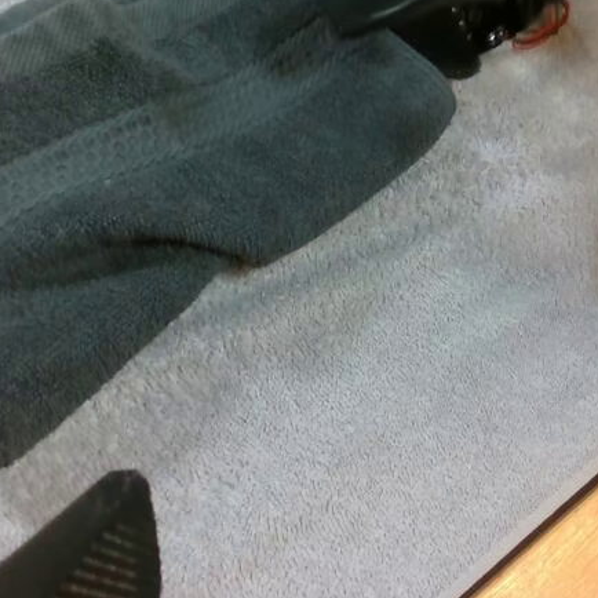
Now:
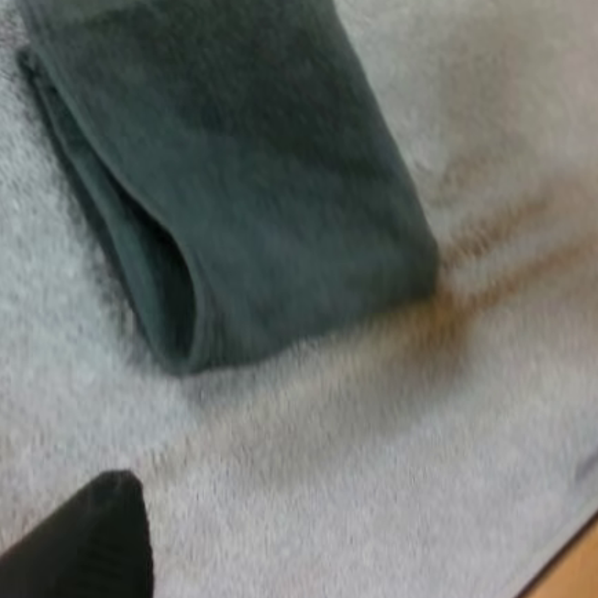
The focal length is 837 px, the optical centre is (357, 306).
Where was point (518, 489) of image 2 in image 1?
[580, 388]
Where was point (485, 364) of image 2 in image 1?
[537, 274]
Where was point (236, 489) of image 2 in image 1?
[301, 374]
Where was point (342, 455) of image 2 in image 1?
[399, 349]
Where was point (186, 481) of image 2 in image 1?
[256, 365]
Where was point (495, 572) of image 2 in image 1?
[560, 461]
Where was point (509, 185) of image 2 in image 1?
[550, 114]
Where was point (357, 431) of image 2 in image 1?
[412, 330]
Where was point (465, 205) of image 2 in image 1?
[506, 134]
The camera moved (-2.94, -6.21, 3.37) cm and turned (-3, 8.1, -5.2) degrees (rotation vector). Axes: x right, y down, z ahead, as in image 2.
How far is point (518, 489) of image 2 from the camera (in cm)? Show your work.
Same point in image 1: (580, 388)
Lens distortion: small
Corrected for the turn = (580, 388) rotated by (3, -8.1, 5.2) degrees = (450, 356)
Disparity in y = 356 - 489 = -133 px
Pixels from centre = 356 - 306 = 50 px
Depth = (focal length * move down - pixels from centre * move ahead) / disparity = (837 * (-6.21) - 50 * 3.37) / (-133) = (-5197.77 - 168.5) / (-133) = -5366.27 / (-133) = 40.3 cm
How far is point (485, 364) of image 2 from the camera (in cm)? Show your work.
Same point in image 1: (537, 274)
Lens distortion: small
Corrected for the turn = (537, 274) rotated by (3, -8.1, 5.2) degrees = (421, 242)
Disparity in y = 242 - 364 = -122 px
Pixels from centre = 242 - 306 = -64 px
Depth = (focal length * move down - pixels from centre * move ahead) / disparity = (837 * (-6.21) - (-64) * 3.37) / (-122) = (-5197.77 - (-215.68)) / (-122) = -4982.09 / (-122) = 40.8 cm
